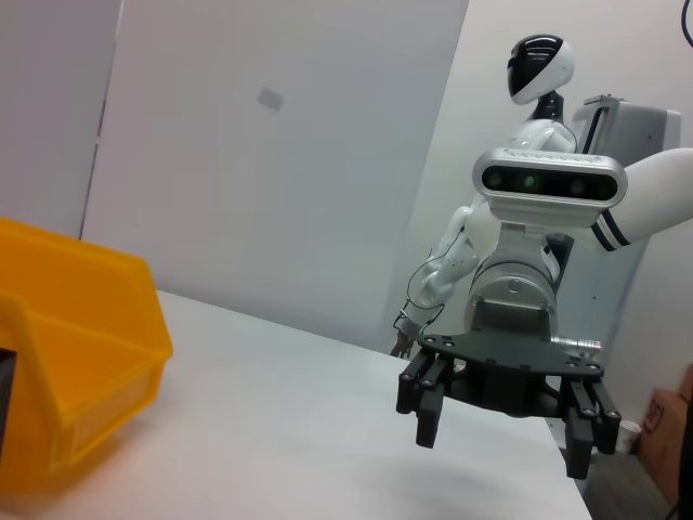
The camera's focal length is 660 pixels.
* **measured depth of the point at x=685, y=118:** 242.2 centimetres.
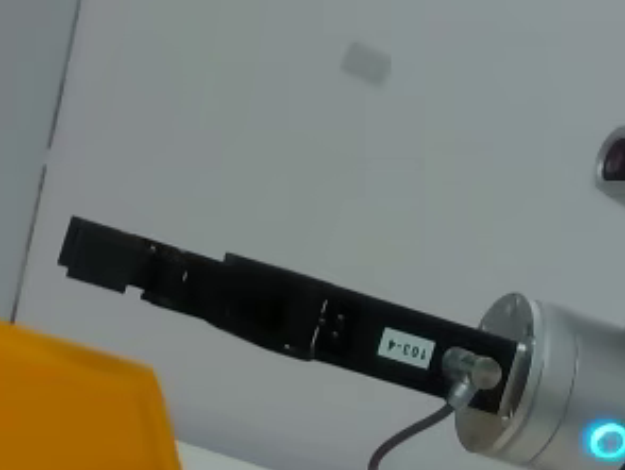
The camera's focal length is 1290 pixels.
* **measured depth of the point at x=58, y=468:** 48.1 centimetres.
